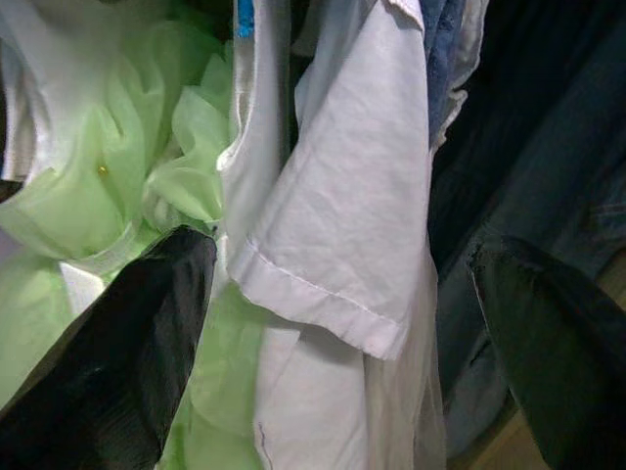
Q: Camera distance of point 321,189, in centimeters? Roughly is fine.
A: Approximately 16 centimetres
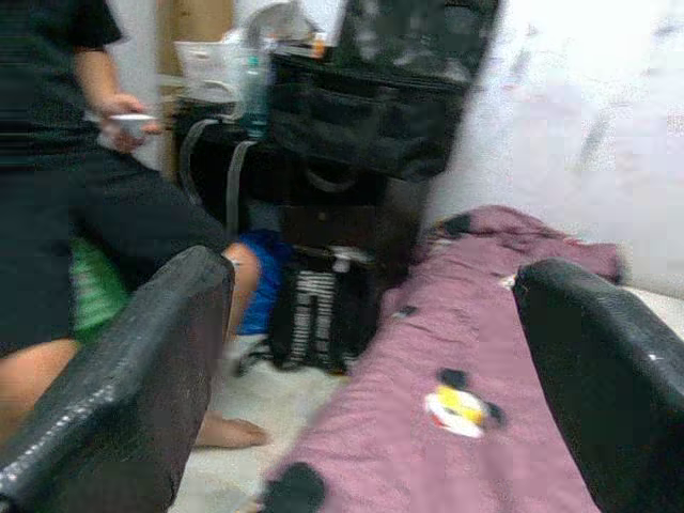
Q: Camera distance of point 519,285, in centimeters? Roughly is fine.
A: Approximately 10 centimetres
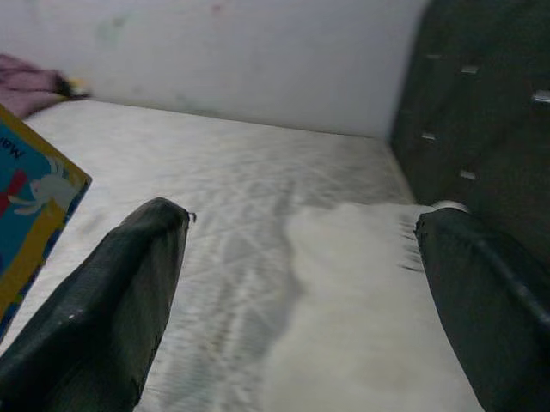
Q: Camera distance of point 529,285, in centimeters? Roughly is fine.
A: Approximately 6 centimetres
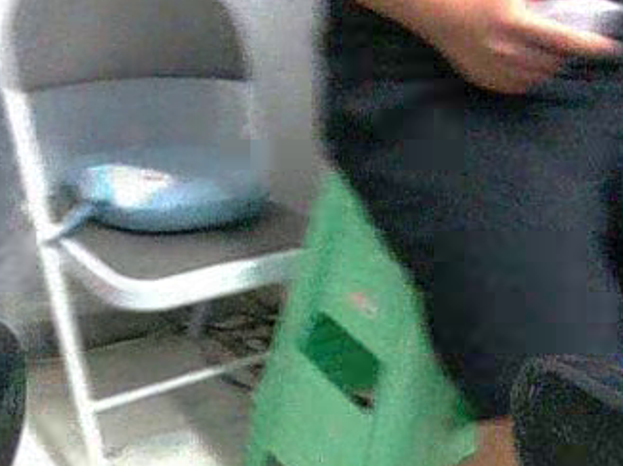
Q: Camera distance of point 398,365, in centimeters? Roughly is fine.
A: Approximately 87 centimetres
